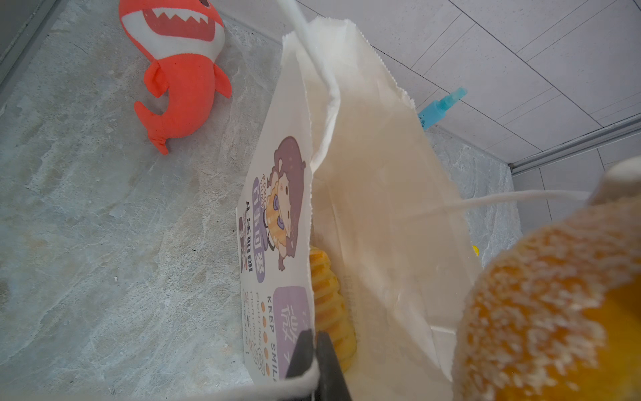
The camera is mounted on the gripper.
Of pixel (126, 87) and pixel (493, 135), the camera is farther from pixel (493, 135).
In the real scene, pixel (175, 378) and the red plush shark at (177, 69) are separated by 14.3 inches, point to point.
The depth of the red plush shark at (177, 69) is 11.6 inches.
Between pixel (240, 170) and pixel (175, 378), the lens is nearest to pixel (175, 378).
The camera is separated from pixel (319, 281) by 9.3 inches.
Pixel (244, 17) sits 17.4 inches from the camera.
From the lens, pixel (489, 173) is about 27.7 inches away.
